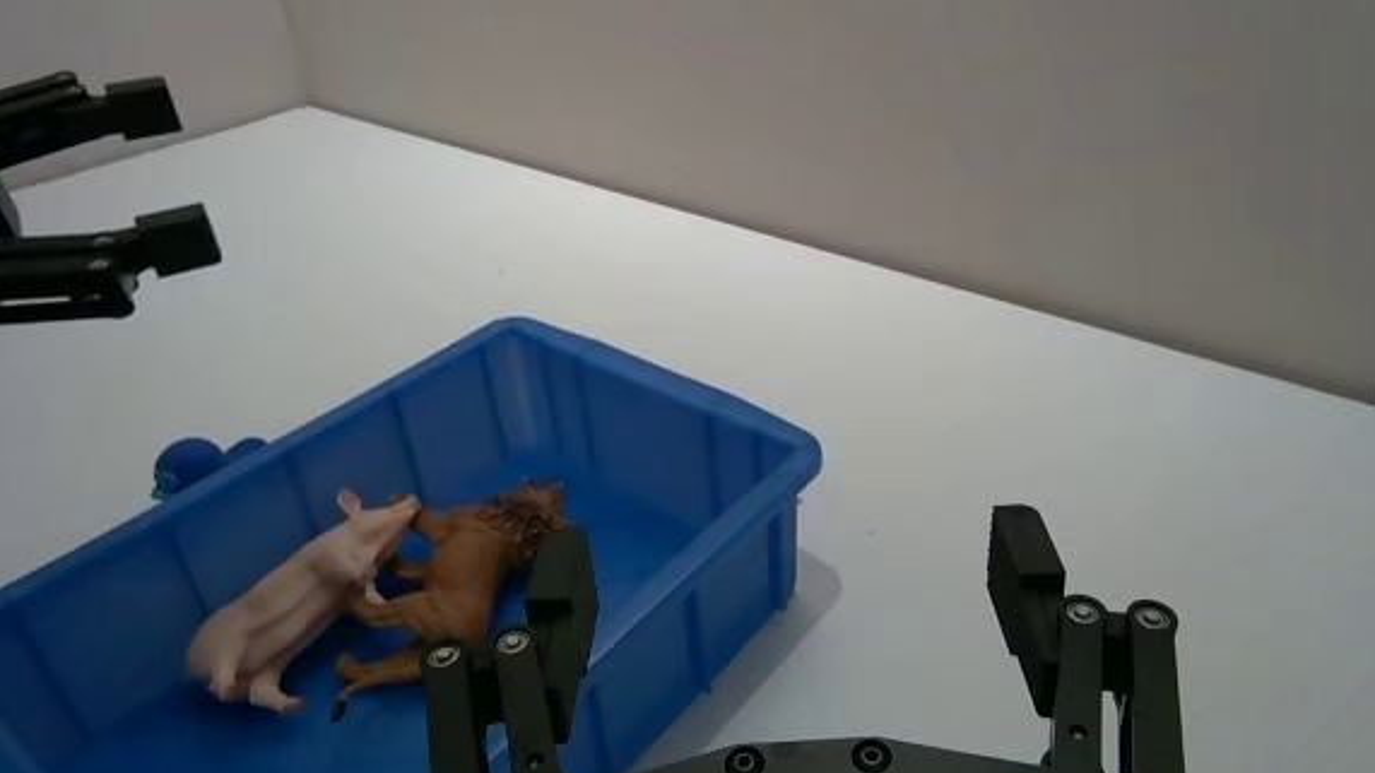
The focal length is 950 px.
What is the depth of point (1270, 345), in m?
0.501
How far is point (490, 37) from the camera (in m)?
0.760
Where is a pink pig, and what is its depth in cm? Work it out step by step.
Location: (242, 651)
Endpoints: (227, 701), (358, 501)
Size in pixels = √((358 - 227)² + (701 - 501)²) = 239 px
Real size ≈ 8.3 cm
Distance = focal length × real size / size in pixels = 950 × 8.3 / 239 = 33.0 cm
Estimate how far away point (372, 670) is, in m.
0.344
